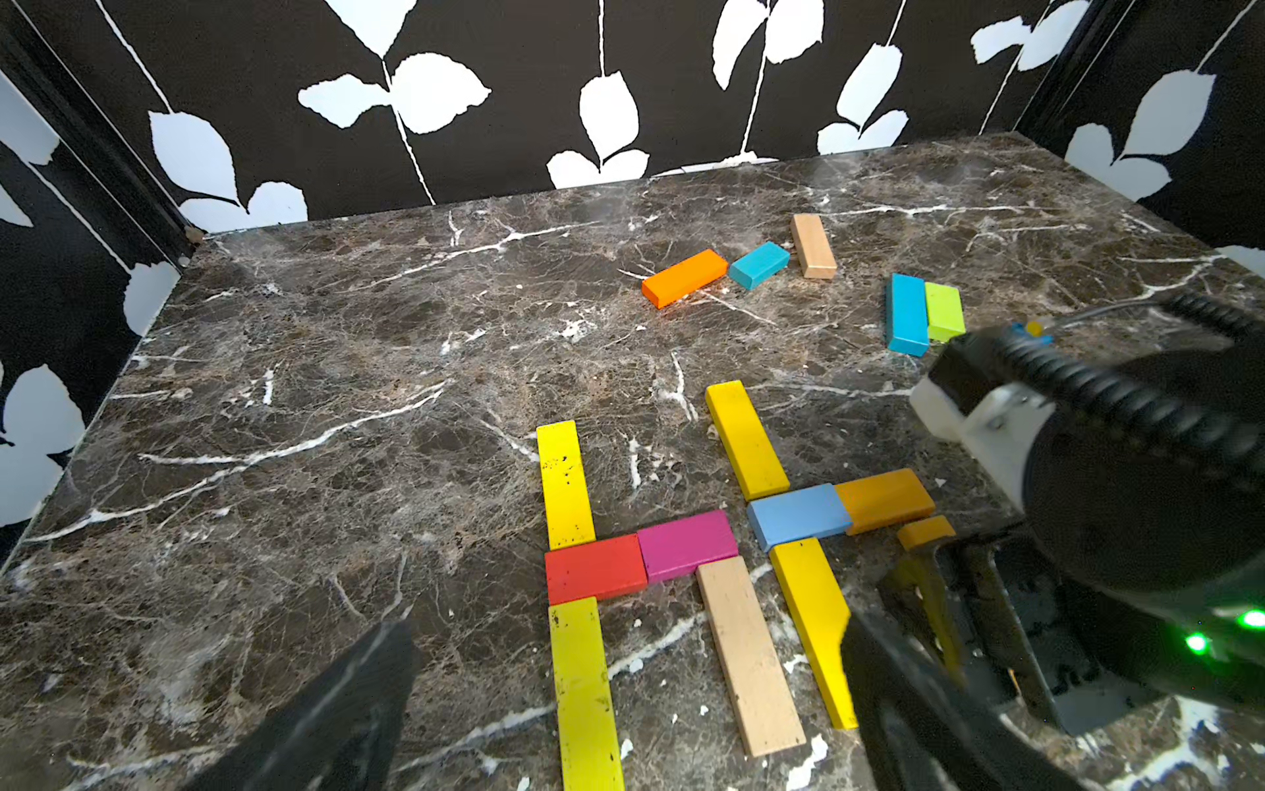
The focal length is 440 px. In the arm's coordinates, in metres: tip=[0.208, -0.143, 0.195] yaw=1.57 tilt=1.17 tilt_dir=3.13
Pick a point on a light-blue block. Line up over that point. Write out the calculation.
Light-blue block: pixel (801, 515)
Where the gripper would land: (616, 722)
Gap right in the image ~ 0.121 m
Gap up in the image ~ 0.104 m
Image right, in the arm's axes = (cos(yaw), sin(yaw)) = (cos(1.57), sin(1.57)) = (0.001, 1.000)
Image up, in the arm's axes = (-sin(yaw), cos(yaw)) = (-1.000, 0.001)
Move = gap right * image right + gap up * image up = 0.121 * (0.001, 1.000) + 0.104 * (-1.000, 0.001) = (-0.104, 0.121) m
Target = tip + move = (0.208, -0.143) + (-0.104, 0.121) = (0.104, -0.022) m
Length of the move = sqrt((-0.104)**2 + 0.121**2) = 0.160 m
Already lined up (within 0.02 m)? 0.160 >= 0.02, so no
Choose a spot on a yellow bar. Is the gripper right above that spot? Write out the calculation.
Yellow bar: pixel (582, 687)
Where the gripper would land: (616, 722)
Gap right in the image ~ -0.019 m
Gap up in the image ~ 0.014 m
Image right, in the arm's axes = (cos(yaw), sin(yaw)) = (cos(1.57), sin(1.57)) = (0.001, 1.000)
Image up, in the arm's axes = (-sin(yaw), cos(yaw)) = (-1.000, 0.001)
Move = gap right * image right + gap up * image up = -0.019 * (0.001, 1.000) + 0.014 * (-1.000, 0.001) = (-0.014, -0.019) m
Target = tip + move = (0.208, -0.143) + (-0.014, -0.019) = (0.194, -0.162) m
Length of the move = sqrt((-0.014)**2 + (-0.019)**2) = 0.024 m
Lined up (within 0.02 m)? 0.024 >= 0.02, so no
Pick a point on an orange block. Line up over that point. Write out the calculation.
Orange block: pixel (705, 267)
Where the gripper would land: (616, 722)
Gap right in the image ~ 0.088 m
Gap up in the image ~ 0.352 m
Image right, in the arm's axes = (cos(yaw), sin(yaw)) = (cos(1.57), sin(1.57)) = (0.001, 1.000)
Image up, in the arm's axes = (-sin(yaw), cos(yaw)) = (-1.000, 0.001)
Move = gap right * image right + gap up * image up = 0.088 * (0.001, 1.000) + 0.352 * (-1.000, 0.001) = (-0.352, 0.088) m
Target = tip + move = (0.208, -0.143) + (-0.352, 0.088) = (-0.144, -0.055) m
Length of the move = sqrt((-0.352)**2 + 0.088**2) = 0.363 m
Already lined up (within 0.02 m)? 0.363 >= 0.02, so no
